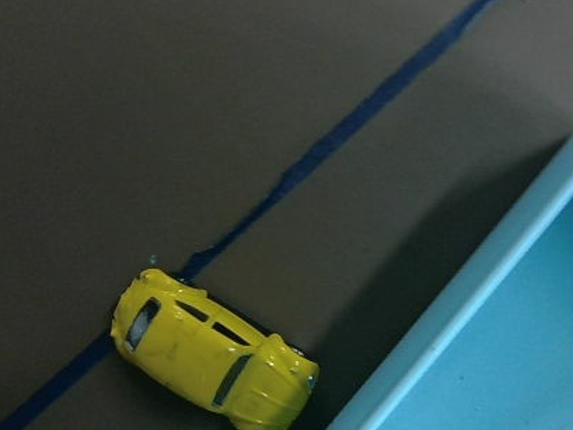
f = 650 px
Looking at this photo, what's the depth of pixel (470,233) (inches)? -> about 13.1 inches
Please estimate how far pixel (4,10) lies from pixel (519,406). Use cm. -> about 34.5 centimeters
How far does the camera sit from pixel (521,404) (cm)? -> about 32.7 centimeters
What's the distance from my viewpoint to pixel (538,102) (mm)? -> about 330 millimeters
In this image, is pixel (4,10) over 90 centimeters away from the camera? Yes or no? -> no
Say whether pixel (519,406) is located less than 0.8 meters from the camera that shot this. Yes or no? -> yes
